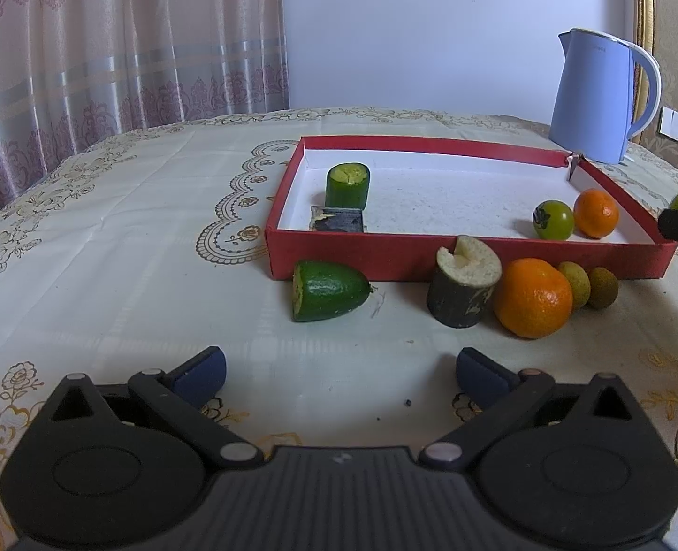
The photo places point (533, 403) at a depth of 7.4 cm.
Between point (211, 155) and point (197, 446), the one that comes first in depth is point (197, 446).
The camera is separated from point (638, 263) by 18.3 cm.
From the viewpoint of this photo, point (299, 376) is 14.7 cm away.
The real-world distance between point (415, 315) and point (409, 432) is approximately 6.7 cm.
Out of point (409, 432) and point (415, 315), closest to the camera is point (409, 432).
